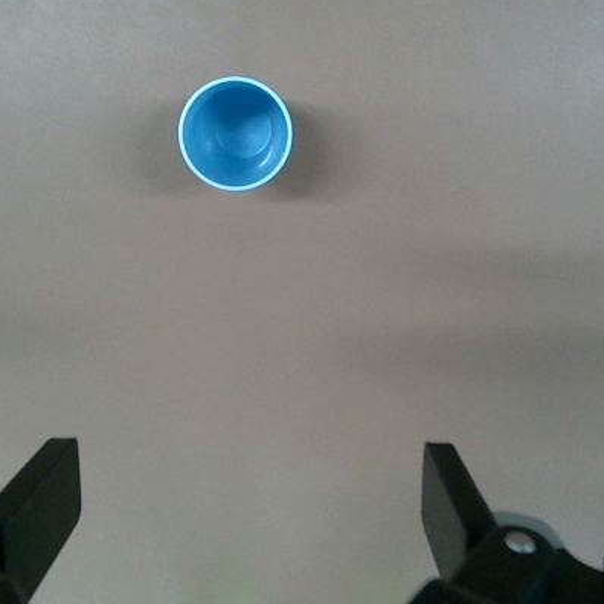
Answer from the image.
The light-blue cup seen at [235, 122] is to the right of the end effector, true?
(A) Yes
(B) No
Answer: B
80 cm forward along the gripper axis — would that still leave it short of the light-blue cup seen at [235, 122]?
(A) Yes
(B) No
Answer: B
